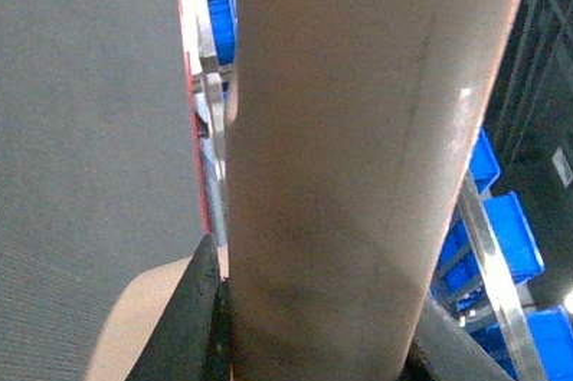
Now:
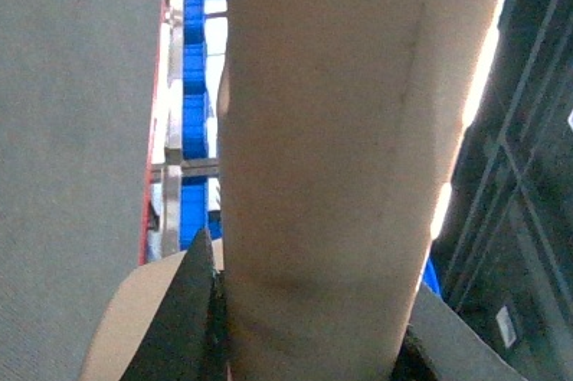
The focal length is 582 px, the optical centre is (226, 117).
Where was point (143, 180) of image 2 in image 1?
[187, 113]
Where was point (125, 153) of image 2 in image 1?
[166, 95]
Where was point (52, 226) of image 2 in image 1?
[117, 188]
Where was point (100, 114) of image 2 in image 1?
[135, 68]
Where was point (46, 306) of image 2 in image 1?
[128, 259]
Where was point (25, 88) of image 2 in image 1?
[65, 72]
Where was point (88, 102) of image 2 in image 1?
[123, 61]
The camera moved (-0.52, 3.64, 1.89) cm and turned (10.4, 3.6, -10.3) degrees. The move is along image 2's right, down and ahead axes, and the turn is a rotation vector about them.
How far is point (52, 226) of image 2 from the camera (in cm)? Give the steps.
Match in image 1: (117, 188)
Lens distortion: small
With the camera's turn undone = (117, 188) rotated by (-10.4, -3.6, 10.3) degrees = (53, 275)
Shift in y = 275 - 226 = 49 px
Pixels from centre = 275 - 117 = 158 px
Depth = (focal length · move down - pixels from centre · move ahead) / shift = (582 · 3.64 - 158 · 1.89) / 49 = (2118.48 - 298.62) / 49 = 1819.86 / 49 = 37.1 cm
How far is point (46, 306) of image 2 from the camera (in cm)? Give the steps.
Match in image 1: (128, 259)
Lens distortion: small
With the camera's turn undone = (128, 259) rotated by (-10.4, -3.6, 10.3) degrees = (47, 354)
Shift in y = 354 - 306 = 48 px
Pixels from centre = 354 - 117 = 237 px
Depth = (focal length · move down - pixels from centre · move ahead) / shift = (582 · 3.64 - 237 · 1.89) / 48 = (2118.48 - 447.93) / 48 = 1670.55 / 48 = 34.8 cm
